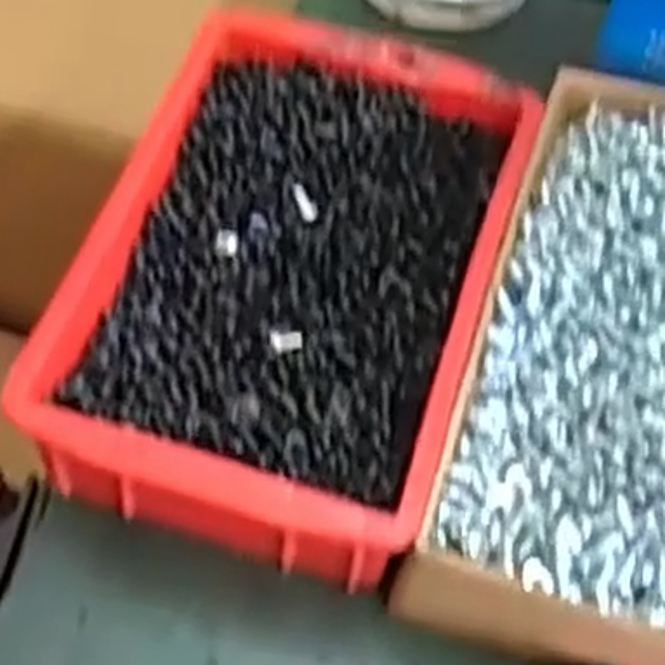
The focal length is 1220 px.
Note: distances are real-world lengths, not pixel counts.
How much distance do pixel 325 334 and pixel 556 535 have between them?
10.6 centimetres

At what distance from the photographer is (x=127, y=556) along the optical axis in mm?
406

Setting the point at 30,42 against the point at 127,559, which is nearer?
the point at 127,559

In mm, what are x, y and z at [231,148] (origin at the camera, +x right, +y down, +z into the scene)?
(-37, -67, 449)

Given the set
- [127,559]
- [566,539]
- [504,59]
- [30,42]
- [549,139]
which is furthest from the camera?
[30,42]

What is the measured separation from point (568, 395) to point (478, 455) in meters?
0.04

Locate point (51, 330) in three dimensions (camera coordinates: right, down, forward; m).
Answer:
(-0.089, 0.000, 0.388)

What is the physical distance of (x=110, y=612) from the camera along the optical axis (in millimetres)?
396

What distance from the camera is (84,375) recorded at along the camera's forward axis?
1.303 feet

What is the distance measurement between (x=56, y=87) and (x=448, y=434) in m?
0.43

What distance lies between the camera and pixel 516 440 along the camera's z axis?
1.285ft

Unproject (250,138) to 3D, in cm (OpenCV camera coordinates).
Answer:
(-3.0, -7.1, 45.1)

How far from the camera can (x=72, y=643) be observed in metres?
0.39

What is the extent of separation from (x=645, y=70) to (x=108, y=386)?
24.2cm

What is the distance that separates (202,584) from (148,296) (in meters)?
0.10

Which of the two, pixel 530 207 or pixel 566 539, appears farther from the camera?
pixel 530 207

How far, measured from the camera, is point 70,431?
0.37 m

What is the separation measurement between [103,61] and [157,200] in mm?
312

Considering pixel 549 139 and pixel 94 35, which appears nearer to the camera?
pixel 549 139

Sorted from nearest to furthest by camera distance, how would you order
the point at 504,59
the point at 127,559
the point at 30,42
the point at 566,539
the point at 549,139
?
the point at 566,539 → the point at 127,559 → the point at 549,139 → the point at 504,59 → the point at 30,42

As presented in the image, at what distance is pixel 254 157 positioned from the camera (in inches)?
17.69

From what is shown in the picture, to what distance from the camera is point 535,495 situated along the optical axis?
377 millimetres

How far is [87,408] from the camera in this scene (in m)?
0.39
